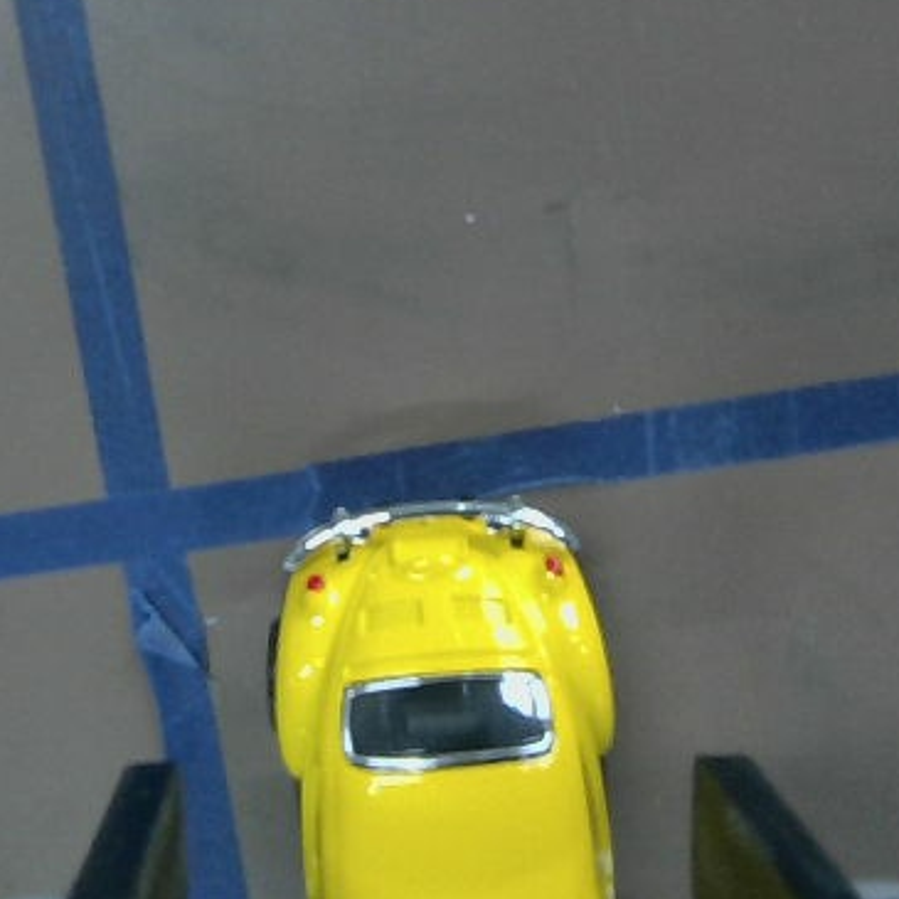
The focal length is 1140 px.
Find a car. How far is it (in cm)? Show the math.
Location: (439, 685)
Opposite edges: (280, 745), (610, 742)
Apparent span = √((610 − 280)² + (745 − 742)²) = 330 px
Physical span ≈ 4.5 cm
Depth = focal length × physical span / apparent span = 1140 × 4.5 / 330 = 15.5 cm
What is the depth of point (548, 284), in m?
0.168
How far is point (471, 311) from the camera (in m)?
0.169
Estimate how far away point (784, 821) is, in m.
0.128
